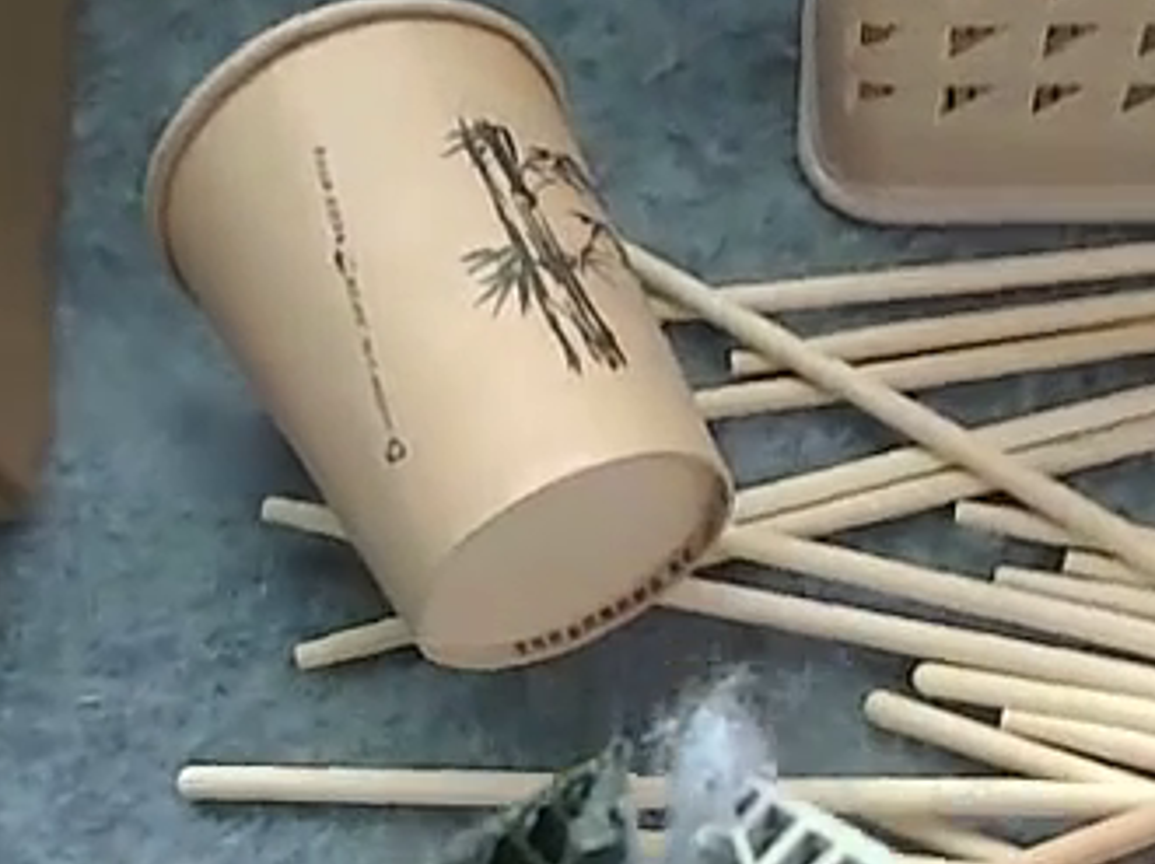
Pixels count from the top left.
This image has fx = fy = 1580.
Operator: Right or left: which way would the tan cup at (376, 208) need to move to be horizontally centred in the frame?
Robot: Right
Operator: With an aperture of 0.1 m, is the gripper too narrow for the tan cup? Yes or no?
Robot: No
